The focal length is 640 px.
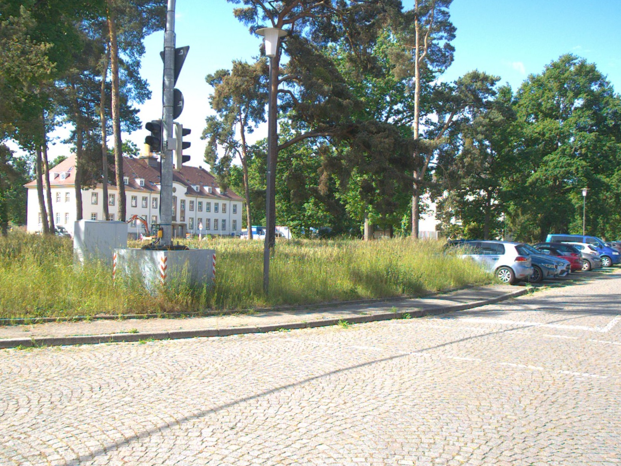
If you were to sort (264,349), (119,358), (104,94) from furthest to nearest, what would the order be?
(104,94)
(264,349)
(119,358)

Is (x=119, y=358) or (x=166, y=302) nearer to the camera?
(x=119, y=358)

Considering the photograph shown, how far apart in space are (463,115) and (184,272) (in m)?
64.0

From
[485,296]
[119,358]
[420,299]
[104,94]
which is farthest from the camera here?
[104,94]

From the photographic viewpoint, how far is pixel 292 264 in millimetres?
14659

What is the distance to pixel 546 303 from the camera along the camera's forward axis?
15768 mm

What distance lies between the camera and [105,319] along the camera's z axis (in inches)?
417

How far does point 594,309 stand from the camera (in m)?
14.1

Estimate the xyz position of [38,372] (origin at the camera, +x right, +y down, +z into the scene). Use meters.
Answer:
(-2.95, 1.45, 6.84)

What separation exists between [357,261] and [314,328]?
249 inches

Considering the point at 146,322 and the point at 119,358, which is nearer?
the point at 119,358

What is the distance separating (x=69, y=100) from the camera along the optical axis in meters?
56.7

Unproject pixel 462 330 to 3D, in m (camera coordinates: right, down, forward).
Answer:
(2.52, 1.55, 10.74)

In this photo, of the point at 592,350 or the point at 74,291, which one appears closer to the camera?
the point at 592,350

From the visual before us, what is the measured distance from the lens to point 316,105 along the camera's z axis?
24264 mm

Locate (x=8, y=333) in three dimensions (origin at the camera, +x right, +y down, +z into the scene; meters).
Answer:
(-4.43, 1.40, 9.24)

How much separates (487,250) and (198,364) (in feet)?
58.6

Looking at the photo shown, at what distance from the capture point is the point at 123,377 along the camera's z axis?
669cm

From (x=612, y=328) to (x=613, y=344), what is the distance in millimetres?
1905

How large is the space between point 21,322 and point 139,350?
292 cm

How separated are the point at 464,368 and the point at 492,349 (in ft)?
5.20

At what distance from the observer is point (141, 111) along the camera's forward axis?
6193 centimetres

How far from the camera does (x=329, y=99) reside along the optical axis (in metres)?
28.4
